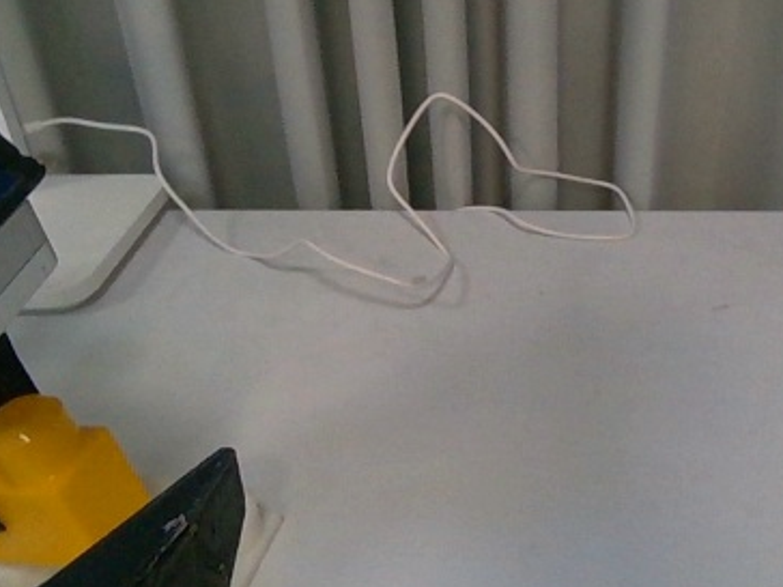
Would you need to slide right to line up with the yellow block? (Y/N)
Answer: N
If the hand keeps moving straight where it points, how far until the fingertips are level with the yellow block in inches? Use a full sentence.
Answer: The fingertips would draw even with the yellow block after a forward move of 5.0 inches.
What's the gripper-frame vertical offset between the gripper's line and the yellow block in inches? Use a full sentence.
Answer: The vertical component of the yellow block's offset from the gripper axis, in the wrist image, is 4.8 inches down.
